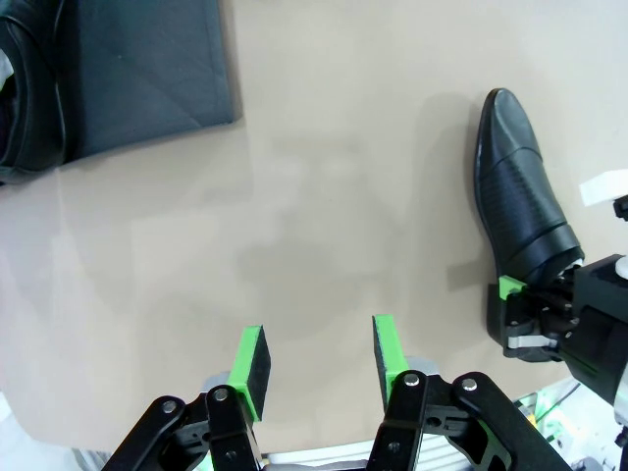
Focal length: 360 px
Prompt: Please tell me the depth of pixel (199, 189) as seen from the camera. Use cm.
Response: About 33.3cm from the camera.

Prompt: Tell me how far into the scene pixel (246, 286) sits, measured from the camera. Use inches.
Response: It's roughly 13.8in from the lens.

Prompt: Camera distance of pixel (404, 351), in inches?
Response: Roughly 14.7in from the viewpoint.

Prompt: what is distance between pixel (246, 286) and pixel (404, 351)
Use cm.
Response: It comes to 18.5cm.

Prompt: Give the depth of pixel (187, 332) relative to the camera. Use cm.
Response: I'd estimate 35.6cm.

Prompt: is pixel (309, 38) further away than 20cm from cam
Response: Yes.

